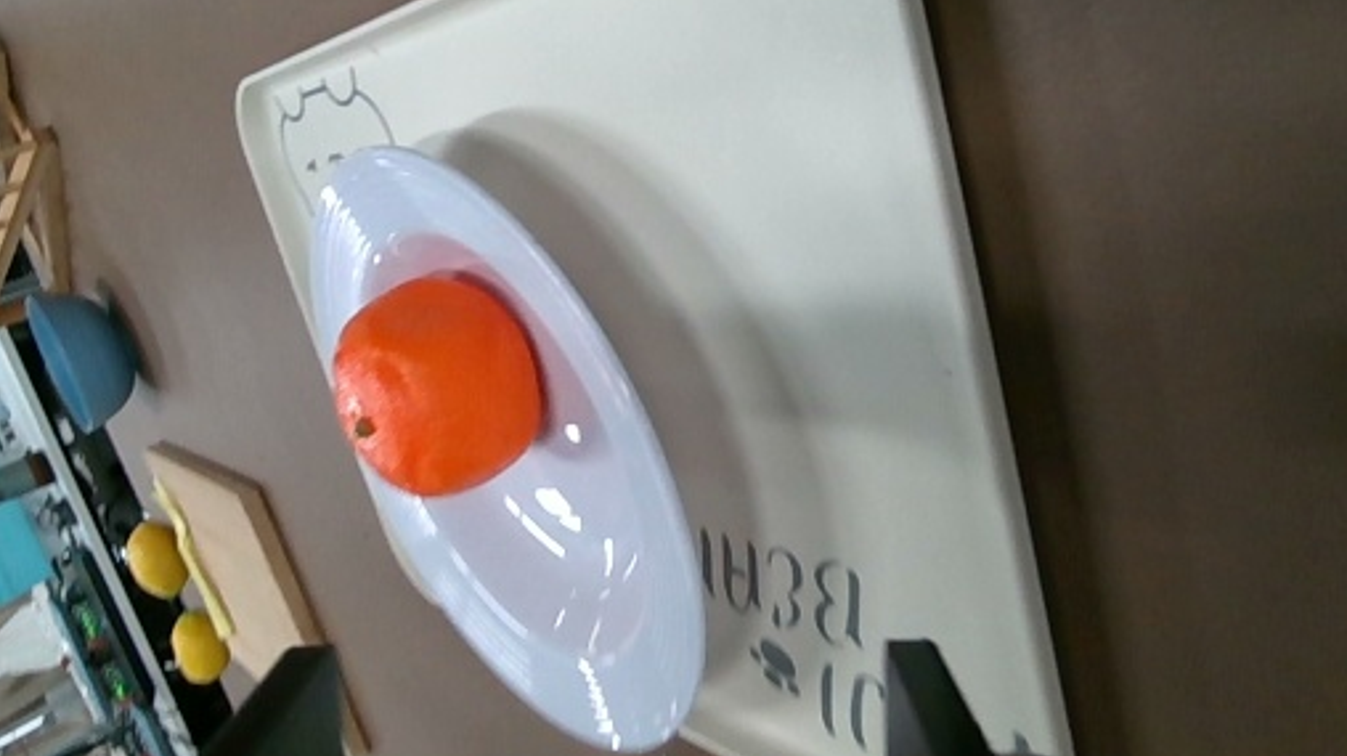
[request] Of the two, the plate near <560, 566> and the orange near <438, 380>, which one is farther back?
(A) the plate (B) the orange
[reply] (A)
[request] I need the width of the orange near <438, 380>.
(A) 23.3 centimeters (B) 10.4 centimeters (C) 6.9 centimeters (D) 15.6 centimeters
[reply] (C)
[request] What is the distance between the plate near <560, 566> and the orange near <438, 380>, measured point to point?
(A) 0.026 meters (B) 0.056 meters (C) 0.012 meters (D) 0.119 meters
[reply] (D)
